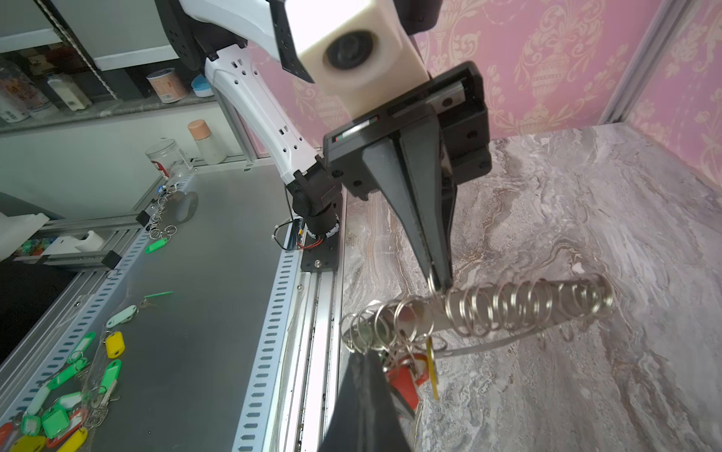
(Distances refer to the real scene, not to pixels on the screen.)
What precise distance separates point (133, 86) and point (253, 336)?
0.80 metres

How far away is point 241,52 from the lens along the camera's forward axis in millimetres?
382

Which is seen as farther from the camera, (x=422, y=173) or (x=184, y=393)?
(x=184, y=393)

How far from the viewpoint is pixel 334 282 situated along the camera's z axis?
45.4 centimetres

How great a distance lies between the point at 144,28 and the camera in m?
0.60

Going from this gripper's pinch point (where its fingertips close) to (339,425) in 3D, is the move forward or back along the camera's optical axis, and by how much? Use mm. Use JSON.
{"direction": "back", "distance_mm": 32}

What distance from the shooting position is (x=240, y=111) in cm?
39.9

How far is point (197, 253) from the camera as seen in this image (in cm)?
54.0

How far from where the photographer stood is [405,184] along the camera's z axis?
137 mm

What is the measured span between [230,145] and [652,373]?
980mm

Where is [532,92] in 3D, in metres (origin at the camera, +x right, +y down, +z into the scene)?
(0.440, -0.309, 0.659)

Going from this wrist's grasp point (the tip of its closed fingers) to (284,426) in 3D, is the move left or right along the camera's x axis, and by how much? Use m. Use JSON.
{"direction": "left", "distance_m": 0.100}

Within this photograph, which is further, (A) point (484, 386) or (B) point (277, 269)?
(B) point (277, 269)

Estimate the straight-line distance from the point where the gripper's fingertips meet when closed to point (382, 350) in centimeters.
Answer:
2.3

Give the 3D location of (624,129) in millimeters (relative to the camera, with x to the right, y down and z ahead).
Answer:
(641, -207, 623)

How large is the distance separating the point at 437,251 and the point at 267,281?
0.42m

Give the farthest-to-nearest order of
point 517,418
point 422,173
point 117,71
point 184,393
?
point 117,71 → point 184,393 → point 517,418 → point 422,173

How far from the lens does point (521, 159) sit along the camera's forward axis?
603 mm

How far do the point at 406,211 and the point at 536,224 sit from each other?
1.497 feet

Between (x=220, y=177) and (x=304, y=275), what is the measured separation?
44.2 cm

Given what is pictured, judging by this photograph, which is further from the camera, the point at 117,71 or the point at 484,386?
the point at 117,71

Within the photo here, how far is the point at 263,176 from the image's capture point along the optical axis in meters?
0.70

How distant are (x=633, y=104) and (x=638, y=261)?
0.49 meters

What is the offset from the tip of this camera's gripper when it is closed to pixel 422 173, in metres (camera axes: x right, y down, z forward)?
(0.032, -0.073, 0.039)

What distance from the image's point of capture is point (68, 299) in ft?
1.65

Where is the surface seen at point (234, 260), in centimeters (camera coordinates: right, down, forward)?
(-26.2, 7.8, 51.6)

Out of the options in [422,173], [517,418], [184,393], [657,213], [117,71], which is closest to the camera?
[422,173]
